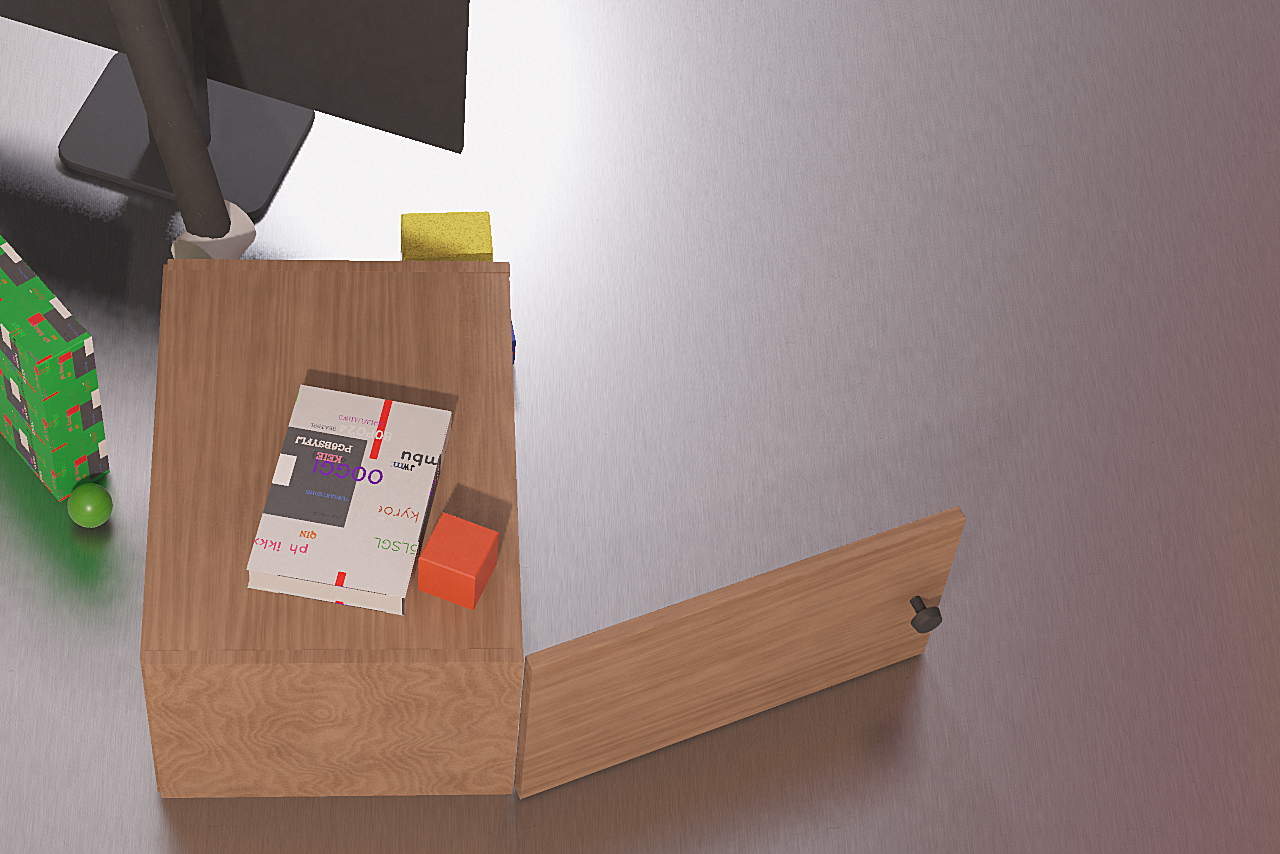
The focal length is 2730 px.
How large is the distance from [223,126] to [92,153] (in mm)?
132

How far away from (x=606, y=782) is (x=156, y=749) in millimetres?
384

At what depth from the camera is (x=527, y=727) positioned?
2218mm

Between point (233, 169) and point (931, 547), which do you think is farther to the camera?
point (233, 169)

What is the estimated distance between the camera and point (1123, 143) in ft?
9.258

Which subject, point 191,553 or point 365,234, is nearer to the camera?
point 191,553

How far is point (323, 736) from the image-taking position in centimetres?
222.4

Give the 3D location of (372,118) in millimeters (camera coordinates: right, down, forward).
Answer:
(-256, -295, 2610)

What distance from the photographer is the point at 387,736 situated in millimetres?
2230

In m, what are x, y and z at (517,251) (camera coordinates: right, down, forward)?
(-0.120, -0.172, 2.672)

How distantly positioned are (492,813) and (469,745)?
0.090 metres

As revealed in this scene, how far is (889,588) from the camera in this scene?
2303 mm

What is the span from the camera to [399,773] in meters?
2.282

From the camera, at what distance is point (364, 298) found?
7.696 ft

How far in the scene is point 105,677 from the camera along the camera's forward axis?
2.357 m

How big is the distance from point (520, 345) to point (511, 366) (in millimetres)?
291

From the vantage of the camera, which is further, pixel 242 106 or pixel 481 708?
pixel 242 106
